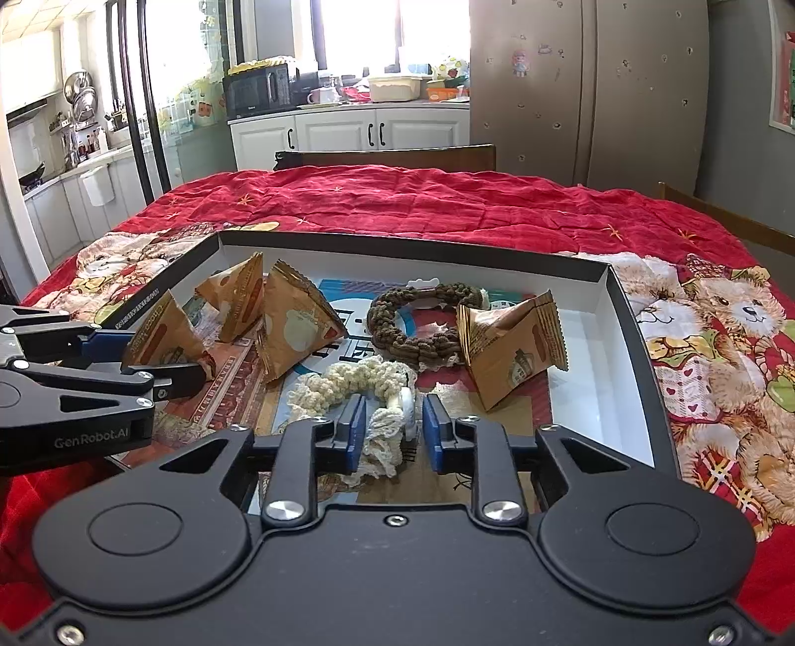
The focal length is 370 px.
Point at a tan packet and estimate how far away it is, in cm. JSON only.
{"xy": [299, 321], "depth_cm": 19.7}
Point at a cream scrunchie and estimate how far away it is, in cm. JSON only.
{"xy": [316, 393], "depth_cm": 14.7}
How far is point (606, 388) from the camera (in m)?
0.176
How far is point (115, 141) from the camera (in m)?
2.417
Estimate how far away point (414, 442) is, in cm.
14.4
